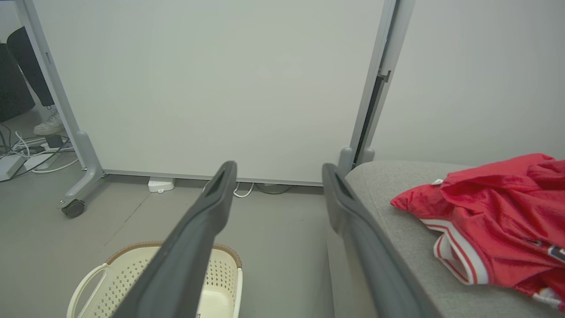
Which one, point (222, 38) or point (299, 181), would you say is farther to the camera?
point (299, 181)

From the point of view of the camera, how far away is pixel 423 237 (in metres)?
0.292

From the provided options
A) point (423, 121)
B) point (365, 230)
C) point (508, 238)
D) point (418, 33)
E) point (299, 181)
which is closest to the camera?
point (365, 230)

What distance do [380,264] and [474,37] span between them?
784 mm

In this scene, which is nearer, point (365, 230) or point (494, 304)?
point (365, 230)

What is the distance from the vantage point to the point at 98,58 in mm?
618

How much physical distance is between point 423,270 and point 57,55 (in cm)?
102.5

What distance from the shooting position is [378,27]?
56.1 centimetres

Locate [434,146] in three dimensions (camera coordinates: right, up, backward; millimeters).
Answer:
(533, 39, -736)

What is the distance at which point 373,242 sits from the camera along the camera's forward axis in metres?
0.066

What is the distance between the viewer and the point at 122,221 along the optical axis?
71.8cm

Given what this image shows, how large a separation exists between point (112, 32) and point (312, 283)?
0.892 m

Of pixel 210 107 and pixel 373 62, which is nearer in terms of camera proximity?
pixel 373 62

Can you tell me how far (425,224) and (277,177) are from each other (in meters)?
0.567

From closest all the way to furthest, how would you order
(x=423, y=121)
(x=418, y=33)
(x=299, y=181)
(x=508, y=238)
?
(x=508, y=238) → (x=418, y=33) → (x=423, y=121) → (x=299, y=181)

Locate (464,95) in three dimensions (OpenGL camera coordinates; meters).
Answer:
(0.562, 0.190, -0.636)

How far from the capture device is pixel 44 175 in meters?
0.899

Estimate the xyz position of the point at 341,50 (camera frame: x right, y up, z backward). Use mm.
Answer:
(169, 299, -593)

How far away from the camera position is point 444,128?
698 mm

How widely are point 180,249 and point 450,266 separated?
312mm

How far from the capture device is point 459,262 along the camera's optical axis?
225 mm

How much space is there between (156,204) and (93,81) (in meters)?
0.457

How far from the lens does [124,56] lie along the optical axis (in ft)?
2.013
